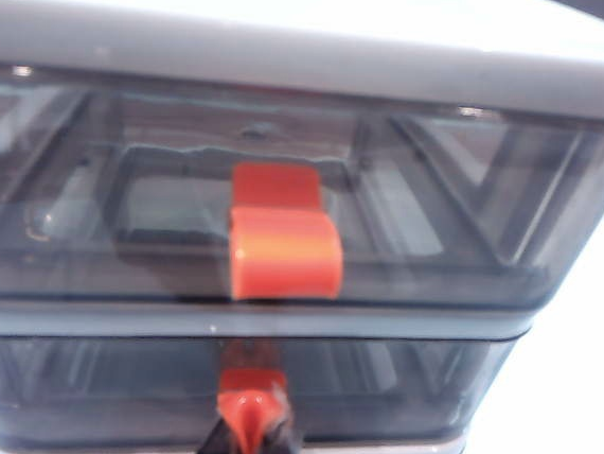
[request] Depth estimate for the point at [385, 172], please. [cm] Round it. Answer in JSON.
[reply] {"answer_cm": 8}
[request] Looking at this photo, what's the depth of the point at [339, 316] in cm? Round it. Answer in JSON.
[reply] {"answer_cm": 10}
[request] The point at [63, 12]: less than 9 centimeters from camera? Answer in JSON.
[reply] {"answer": true}
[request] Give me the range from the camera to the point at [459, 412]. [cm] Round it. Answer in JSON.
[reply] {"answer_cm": 13}
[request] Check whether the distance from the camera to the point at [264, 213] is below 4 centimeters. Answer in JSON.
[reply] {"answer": false}
